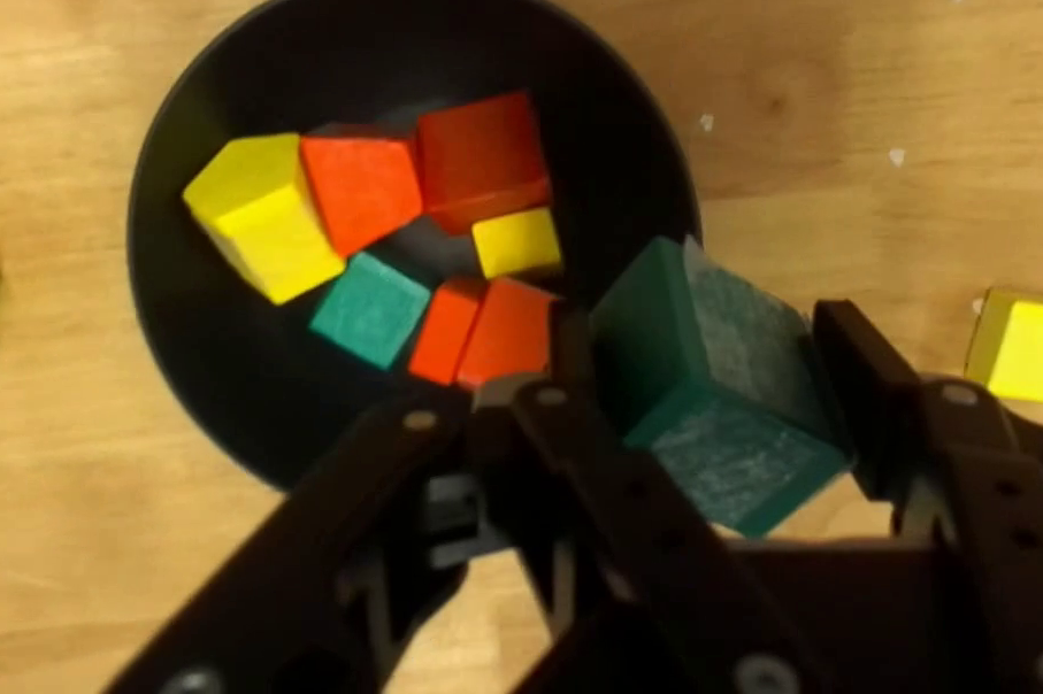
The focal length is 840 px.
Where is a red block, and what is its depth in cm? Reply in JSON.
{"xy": [484, 172], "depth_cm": 26.9}
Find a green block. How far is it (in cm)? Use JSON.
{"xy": [367, 318], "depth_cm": 29.3}
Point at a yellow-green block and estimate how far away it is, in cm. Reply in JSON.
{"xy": [1021, 353], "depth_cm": 31.4}
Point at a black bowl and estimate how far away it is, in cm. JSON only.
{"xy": [388, 43], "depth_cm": 27.5}
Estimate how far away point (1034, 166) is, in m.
0.315
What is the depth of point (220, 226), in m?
0.255
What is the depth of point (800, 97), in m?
0.306
